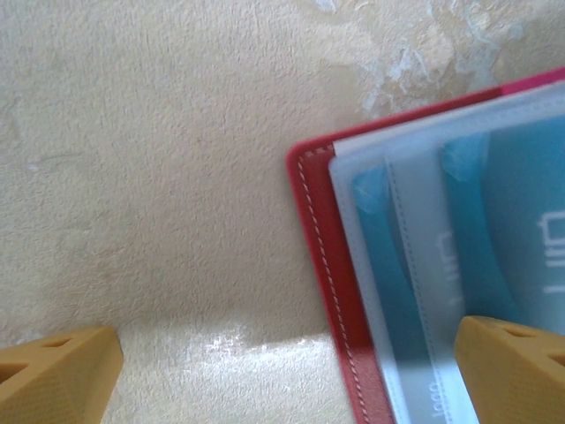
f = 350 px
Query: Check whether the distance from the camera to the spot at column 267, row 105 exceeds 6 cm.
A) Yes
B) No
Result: A) Yes
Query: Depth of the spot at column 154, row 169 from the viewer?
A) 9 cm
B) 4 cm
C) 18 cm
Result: A) 9 cm
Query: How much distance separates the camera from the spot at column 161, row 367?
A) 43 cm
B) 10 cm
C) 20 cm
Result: B) 10 cm
